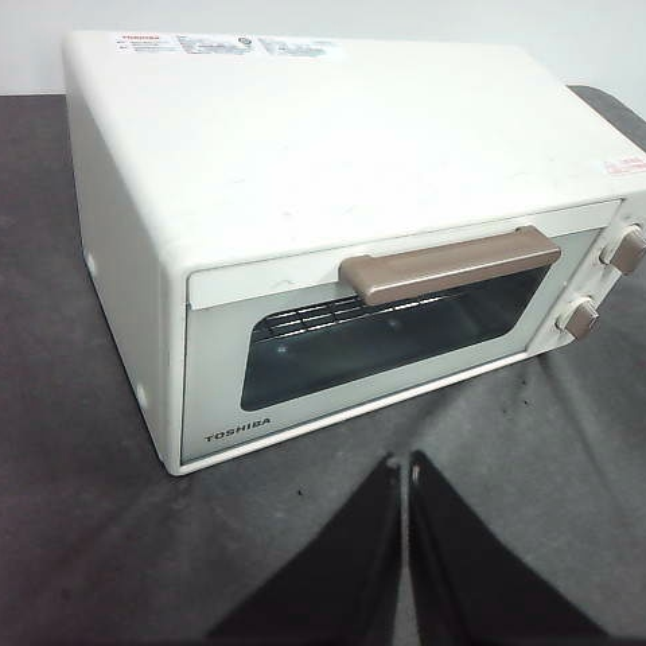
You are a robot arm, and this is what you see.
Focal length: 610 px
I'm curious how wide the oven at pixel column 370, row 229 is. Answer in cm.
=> I'd say 26.8cm.
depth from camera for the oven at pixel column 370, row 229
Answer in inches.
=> I'd estimate 11.9in.
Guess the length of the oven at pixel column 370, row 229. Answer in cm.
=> Probably 39.1cm.
